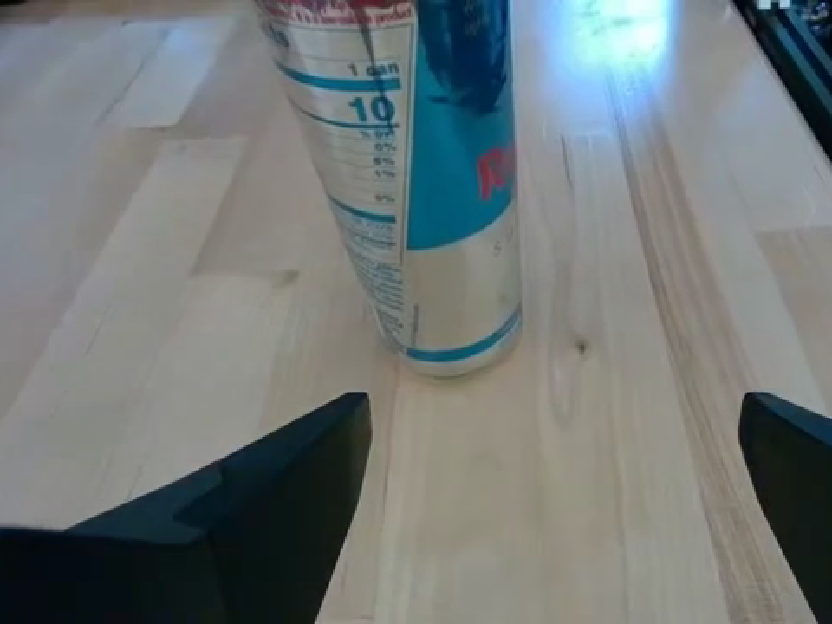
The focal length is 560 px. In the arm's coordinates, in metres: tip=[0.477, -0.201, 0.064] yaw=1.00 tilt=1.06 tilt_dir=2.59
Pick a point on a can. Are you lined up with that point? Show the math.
Can: pixel (425, 193)
Where the gripper would land if lowered straight down: (542, 538)
Gap right in the image: about -0.027 m
Gap up in the image: about 0.054 m
Image right, in the arm's axes = (cos(yaw), sin(yaw)) = (cos(1.00), sin(1.00)) = (0.540, 0.841)
Image up, in the arm's axes = (-sin(yaw), cos(yaw)) = (-0.841, 0.540)
Move = gap right * image right + gap up * image up = -0.027 * (0.540, 0.841) + 0.054 * (-0.841, 0.540) = (-0.060, 0.006) m
New position = tip + move = (0.477, -0.201) + (-0.060, 0.006) = (0.417, -0.195) m
Length of the move = sqrt((-0.060)^2 + 0.006^2) = 0.060 m
Lined up (within 0.02 m)? 0.060 >= 0.02, so no
